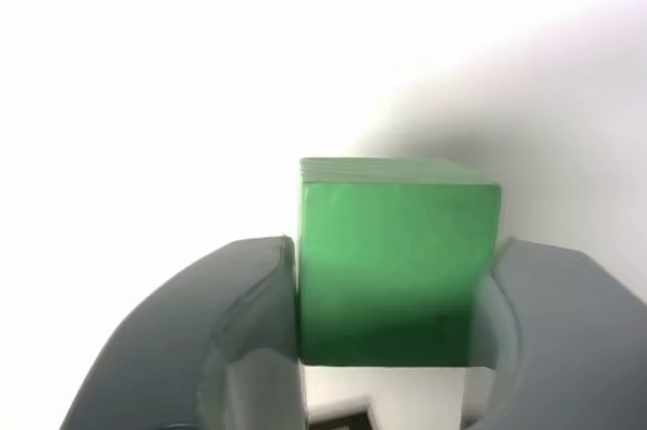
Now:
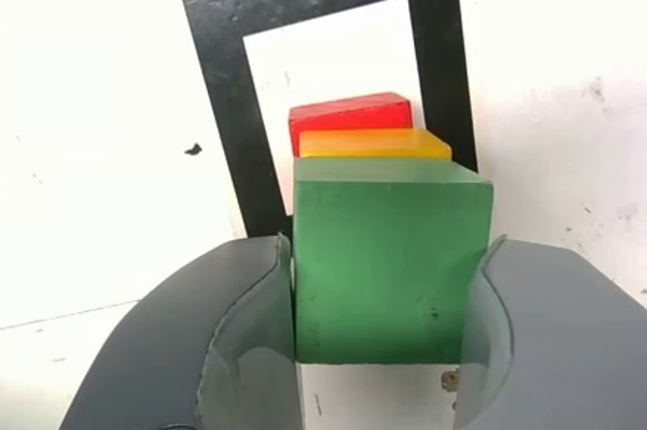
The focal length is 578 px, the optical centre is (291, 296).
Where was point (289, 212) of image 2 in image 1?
out of view
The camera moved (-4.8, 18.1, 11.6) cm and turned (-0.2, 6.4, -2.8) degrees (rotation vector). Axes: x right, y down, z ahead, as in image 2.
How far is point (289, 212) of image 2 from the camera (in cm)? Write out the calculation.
Same point in image 1: out of view, so can't triangulate
Depth ≈ 23.8 cm
